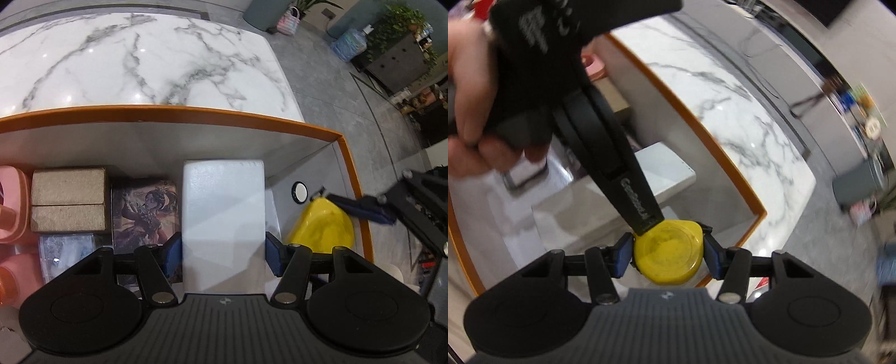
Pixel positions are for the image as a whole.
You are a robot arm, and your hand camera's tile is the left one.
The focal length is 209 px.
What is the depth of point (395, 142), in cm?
165.2
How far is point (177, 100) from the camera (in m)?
0.227
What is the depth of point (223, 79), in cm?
26.7
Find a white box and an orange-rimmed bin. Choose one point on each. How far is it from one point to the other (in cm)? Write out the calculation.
White box: pixel (223, 213), depth ≈ 13.6 cm
Orange-rimmed bin: pixel (196, 111), depth ≈ 9.3 cm
Difference in the image plane ≈ 5.4 cm
Depth difference = 13.6 - 9.3 = 4.3 cm
Total distance = √(difference in the image plane² + depth difference²) = √(5.4² + 4.3²) = 6.9 cm
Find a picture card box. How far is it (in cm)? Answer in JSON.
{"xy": [146, 213], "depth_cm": 15.3}
